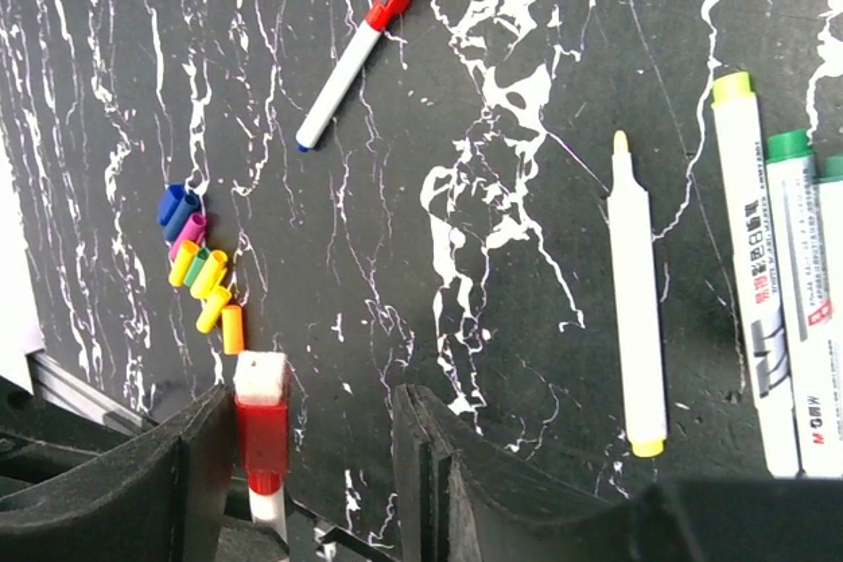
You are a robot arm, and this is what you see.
1. How far do the arm's fingertips sit from the white pen near <735, 100>?
about 0.145 meters
